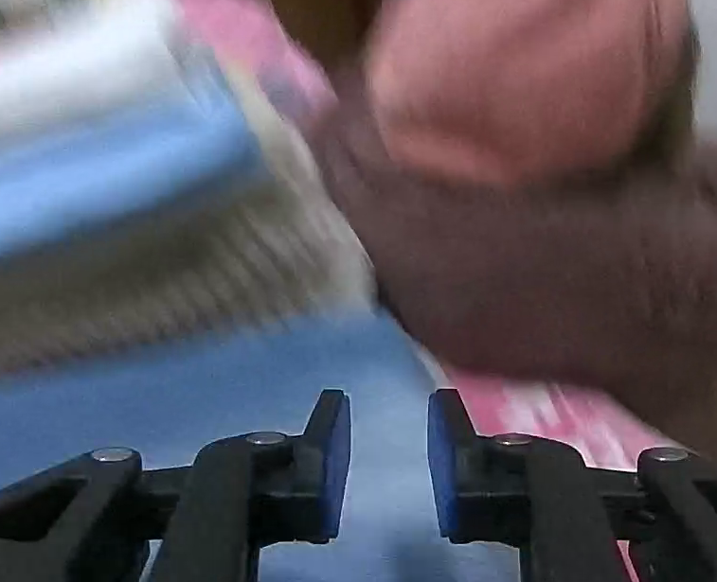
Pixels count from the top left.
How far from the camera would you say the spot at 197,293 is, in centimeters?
About 31.0 cm from the camera.
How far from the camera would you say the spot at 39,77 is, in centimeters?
About 32.7 cm from the camera.
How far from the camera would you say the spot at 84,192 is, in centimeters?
About 28.3 cm from the camera.
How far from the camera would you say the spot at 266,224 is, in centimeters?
About 32.4 cm from the camera.
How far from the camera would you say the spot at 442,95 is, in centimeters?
About 39.8 cm from the camera.
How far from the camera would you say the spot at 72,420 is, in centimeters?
About 23.7 cm from the camera.
